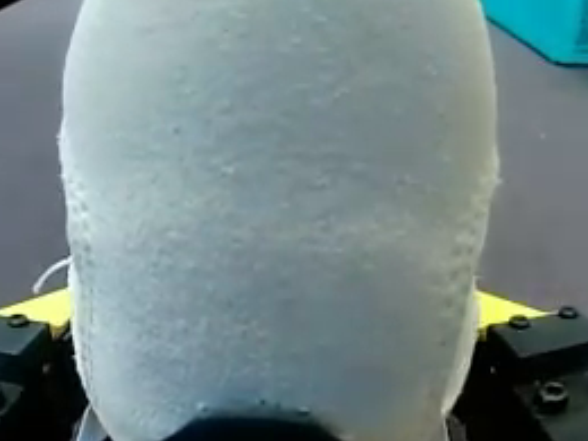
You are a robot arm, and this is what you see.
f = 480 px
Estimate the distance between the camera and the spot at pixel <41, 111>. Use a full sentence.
The spot at pixel <41, 111> lies at roughly 27 cm from the camera.
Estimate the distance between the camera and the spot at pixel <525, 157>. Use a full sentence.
The spot at pixel <525, 157> lies at roughly 23 cm from the camera.
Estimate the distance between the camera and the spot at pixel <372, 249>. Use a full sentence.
The spot at pixel <372, 249> lies at roughly 6 cm from the camera.
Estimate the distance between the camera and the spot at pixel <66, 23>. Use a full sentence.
The spot at pixel <66, 23> lies at roughly 46 cm from the camera.
